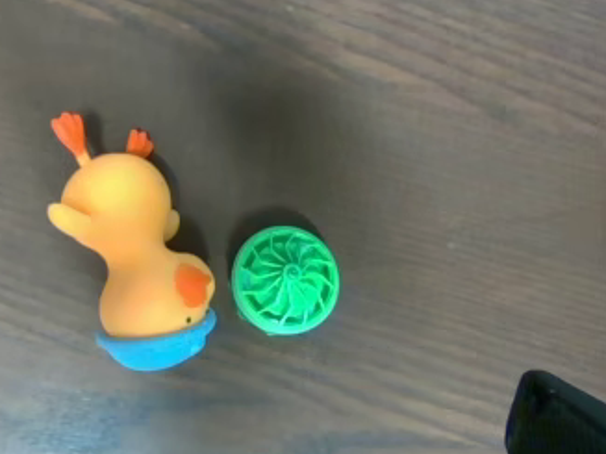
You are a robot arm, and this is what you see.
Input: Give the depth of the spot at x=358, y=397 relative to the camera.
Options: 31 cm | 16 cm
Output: 31 cm
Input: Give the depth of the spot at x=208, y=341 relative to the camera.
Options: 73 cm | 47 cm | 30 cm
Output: 30 cm
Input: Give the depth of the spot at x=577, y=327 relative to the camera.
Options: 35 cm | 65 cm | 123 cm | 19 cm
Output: 35 cm
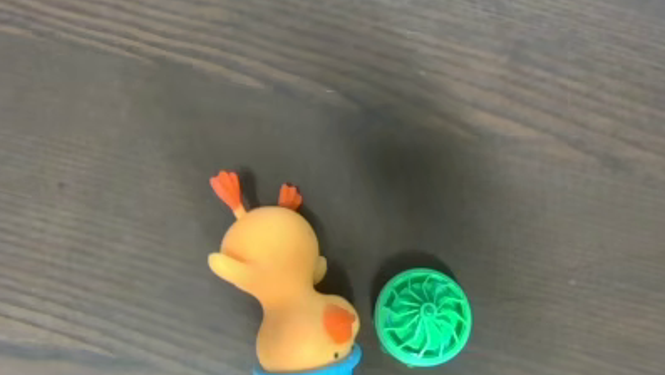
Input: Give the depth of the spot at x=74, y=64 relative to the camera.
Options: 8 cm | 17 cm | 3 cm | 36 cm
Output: 36 cm
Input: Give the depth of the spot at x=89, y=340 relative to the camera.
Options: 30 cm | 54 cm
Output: 30 cm
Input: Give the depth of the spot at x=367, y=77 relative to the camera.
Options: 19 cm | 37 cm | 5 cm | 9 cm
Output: 37 cm
